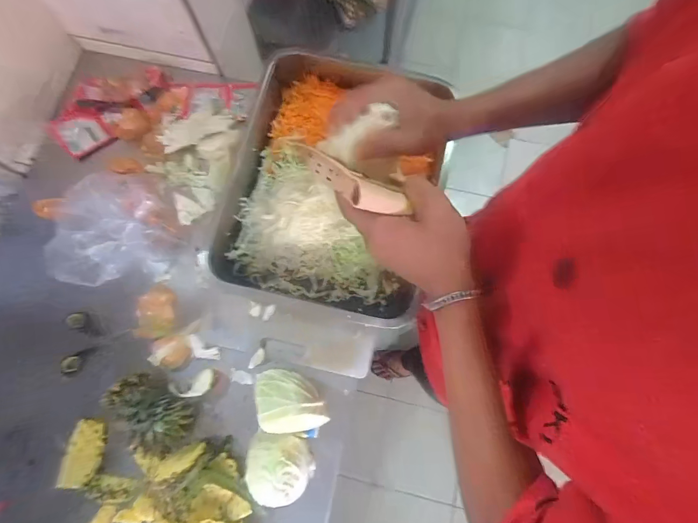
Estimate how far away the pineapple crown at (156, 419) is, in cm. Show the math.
Edges: (122, 378), (173, 451)
Physical size: about 13.4 cm
Size in the image = sqrt((173 - 122)^2 + (451 - 378)^2) = 89 px
Focal length: about 360 px
Distance = focal length * physical size / size in the image = 360 * 13.4 / 89 = 54.2 cm
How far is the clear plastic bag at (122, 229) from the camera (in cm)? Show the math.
Edges: (44, 246), (182, 245)
Physical size: about 22.2 cm
Size in the image = sqrt((182 - 44)^2 + (246 - 245)^2) = 138 px
Distance = focal length * physical size / size in the image = 360 * 22.2 / 138 = 57.9 cm
